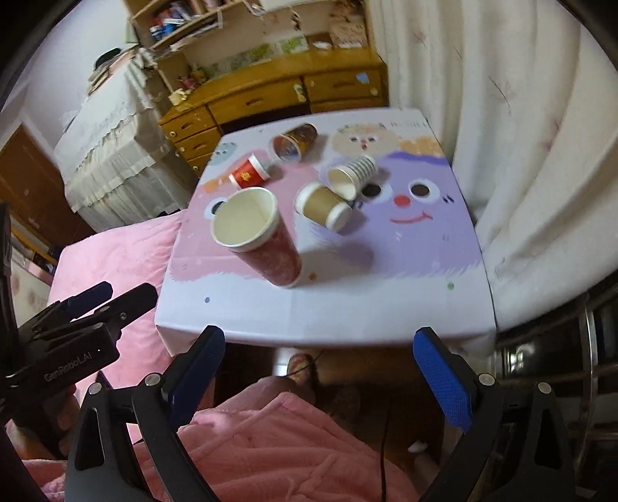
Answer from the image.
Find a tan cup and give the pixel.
<324, 207>
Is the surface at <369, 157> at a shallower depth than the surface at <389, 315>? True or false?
false
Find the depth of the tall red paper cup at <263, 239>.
30 cm
